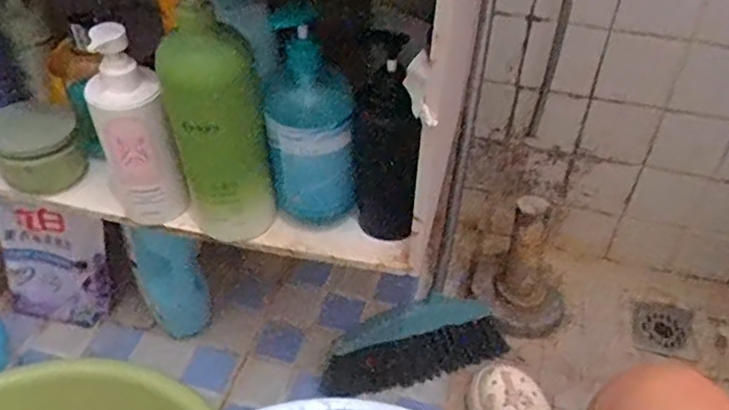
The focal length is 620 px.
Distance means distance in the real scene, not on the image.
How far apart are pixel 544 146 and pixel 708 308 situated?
439 millimetres

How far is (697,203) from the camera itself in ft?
3.49

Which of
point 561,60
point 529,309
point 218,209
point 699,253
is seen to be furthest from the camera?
point 699,253

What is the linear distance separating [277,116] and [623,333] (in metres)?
0.76

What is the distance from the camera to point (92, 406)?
2.437 ft

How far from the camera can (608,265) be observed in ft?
3.84

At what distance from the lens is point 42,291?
926 mm

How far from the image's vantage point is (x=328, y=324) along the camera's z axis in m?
1.01

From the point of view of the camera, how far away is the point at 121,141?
1.904ft

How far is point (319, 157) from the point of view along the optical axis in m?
0.58

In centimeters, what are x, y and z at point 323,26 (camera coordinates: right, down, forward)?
(-3.4, -15.0, 52.2)

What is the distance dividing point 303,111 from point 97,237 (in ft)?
1.56

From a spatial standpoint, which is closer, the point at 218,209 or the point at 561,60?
the point at 218,209

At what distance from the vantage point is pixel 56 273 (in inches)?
35.74

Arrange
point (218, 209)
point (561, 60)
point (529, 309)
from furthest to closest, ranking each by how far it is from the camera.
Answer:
point (529, 309) → point (561, 60) → point (218, 209)

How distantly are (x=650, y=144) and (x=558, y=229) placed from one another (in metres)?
0.24

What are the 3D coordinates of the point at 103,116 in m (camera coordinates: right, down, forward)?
(-0.231, -0.079, 0.566)

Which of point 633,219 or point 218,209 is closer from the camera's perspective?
point 218,209

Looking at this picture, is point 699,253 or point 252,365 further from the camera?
point 699,253

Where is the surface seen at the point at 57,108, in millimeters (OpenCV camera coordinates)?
(-328, -104, 684)

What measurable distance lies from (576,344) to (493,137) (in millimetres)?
369

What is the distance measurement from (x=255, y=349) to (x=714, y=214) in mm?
819

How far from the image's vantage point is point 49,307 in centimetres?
93.7
